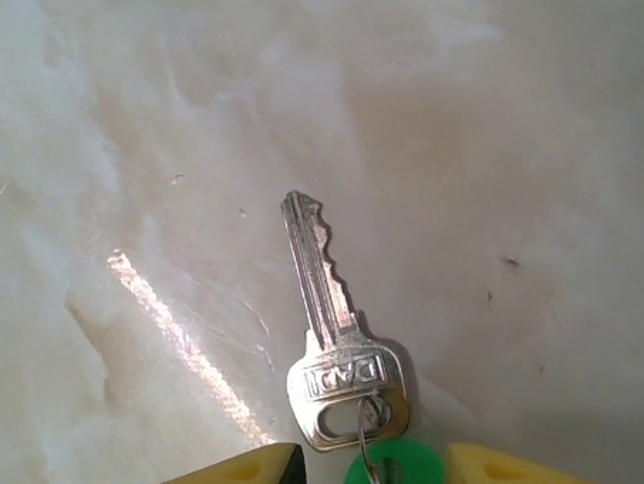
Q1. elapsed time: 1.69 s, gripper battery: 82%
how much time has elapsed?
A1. 1.69 s

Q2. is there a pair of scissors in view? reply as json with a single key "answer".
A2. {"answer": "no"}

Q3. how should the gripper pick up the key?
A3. close the fingers gently on the flat sides of its wide head, since it's thin and lies flat on a smooth surface.

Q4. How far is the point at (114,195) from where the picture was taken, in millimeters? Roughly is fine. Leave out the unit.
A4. 127

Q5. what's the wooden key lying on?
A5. the key's metal, on a marbled surface

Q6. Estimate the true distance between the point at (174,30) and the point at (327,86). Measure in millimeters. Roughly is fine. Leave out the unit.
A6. 38

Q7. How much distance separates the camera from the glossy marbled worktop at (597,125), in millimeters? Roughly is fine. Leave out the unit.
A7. 104

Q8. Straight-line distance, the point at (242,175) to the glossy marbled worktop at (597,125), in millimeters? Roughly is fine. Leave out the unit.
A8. 72

